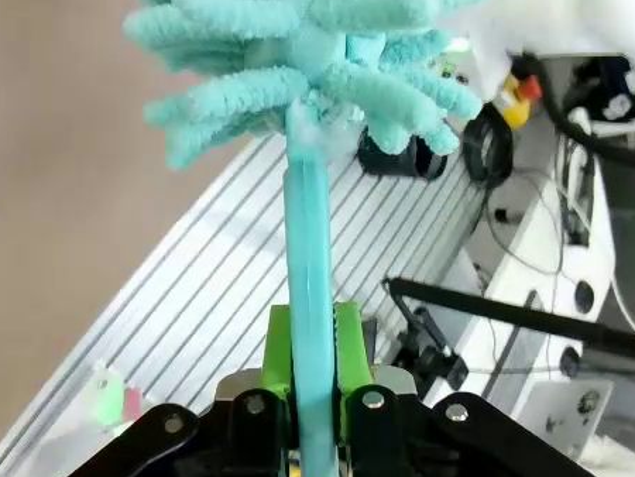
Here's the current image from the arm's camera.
1. Which is farther from the spot the photo was taken from, pixel (x=538, y=346) or pixel (x=117, y=349)? Tell me briefly.
Pixel (x=538, y=346) lies farther out.
2. At what distance from the camera does pixel (x=519, y=120) appear? Tell me briefly.
Maybe 864 millimetres.
3. What's the spatial distance between pixel (x=442, y=206) and pixel (x=596, y=395)? Tell me briefly.
Looks like 477 millimetres.
4. Measure the straight-line distance from pixel (x=51, y=113) to pixel (x=117, y=349). Tell me briefly.
Estimated: 295 millimetres.
5. Depth of pixel (x=442, y=206) from the viewer? Tell me briefly.
It's 868 millimetres away.
6. What is the depth value of pixel (x=596, y=395)? Tell me briefly.
Close to 848 millimetres.
7. Depth of pixel (x=51, y=113) from the viewer? Tell me briefly.
314 millimetres from the camera.
